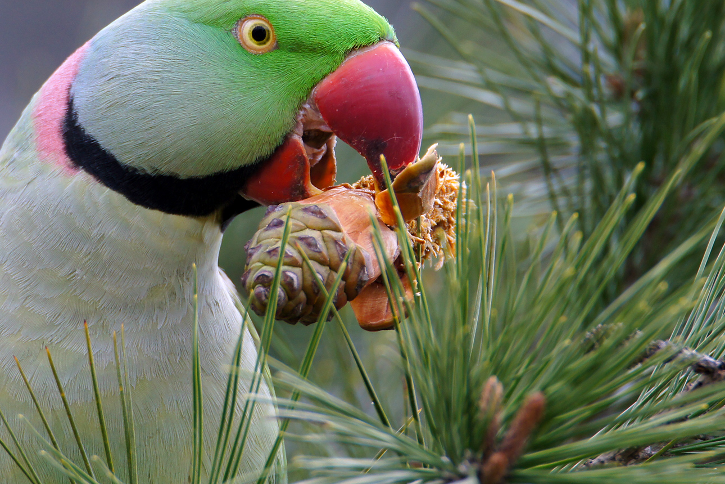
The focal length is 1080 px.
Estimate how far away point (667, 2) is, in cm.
25.5
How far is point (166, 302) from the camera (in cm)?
23.5
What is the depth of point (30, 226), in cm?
22.9
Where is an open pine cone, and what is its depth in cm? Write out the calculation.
Pixel: (350, 244)
Opposite edges: (249, 291), (456, 192)
Size in pixels = sqrt((456 - 249)^2 + (291 - 192)^2) = 229 px
Real size: about 4.1 cm
Distance from the camera = focal length * real size / size in pixels = 1080 * 4.1 / 229 = 19.3 cm
